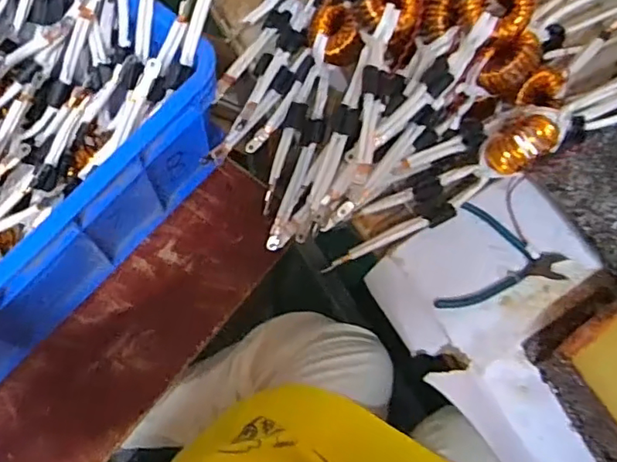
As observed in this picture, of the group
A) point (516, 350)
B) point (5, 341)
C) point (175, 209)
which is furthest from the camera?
point (175, 209)

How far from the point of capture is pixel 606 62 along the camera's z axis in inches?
28.68

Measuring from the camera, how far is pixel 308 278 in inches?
48.48

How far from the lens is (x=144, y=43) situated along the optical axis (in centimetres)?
64.2

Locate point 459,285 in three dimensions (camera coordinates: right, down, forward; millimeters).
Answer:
(163, 59, 607)

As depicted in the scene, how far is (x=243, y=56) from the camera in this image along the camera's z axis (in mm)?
723

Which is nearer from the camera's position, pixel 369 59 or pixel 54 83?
pixel 369 59

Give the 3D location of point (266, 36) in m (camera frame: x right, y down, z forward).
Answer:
(-0.055, -0.254, 0.737)

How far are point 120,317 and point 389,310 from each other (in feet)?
1.114

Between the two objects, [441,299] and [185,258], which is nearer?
[441,299]

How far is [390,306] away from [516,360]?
14.1 centimetres

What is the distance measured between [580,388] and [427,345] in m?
0.153

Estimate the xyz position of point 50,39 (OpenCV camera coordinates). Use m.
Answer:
(-0.301, -0.224, 0.659)

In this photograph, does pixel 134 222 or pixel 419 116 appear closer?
pixel 419 116

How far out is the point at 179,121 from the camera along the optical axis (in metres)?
0.627

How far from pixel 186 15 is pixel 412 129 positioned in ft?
0.885

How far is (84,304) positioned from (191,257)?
143 millimetres

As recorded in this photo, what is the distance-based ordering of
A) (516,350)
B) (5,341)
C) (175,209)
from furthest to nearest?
(175,209)
(5,341)
(516,350)

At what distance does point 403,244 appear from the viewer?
2.041 feet

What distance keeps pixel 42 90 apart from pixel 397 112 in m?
0.425

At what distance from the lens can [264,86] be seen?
2.297 feet

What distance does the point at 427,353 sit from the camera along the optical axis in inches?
24.10

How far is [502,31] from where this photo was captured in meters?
0.594
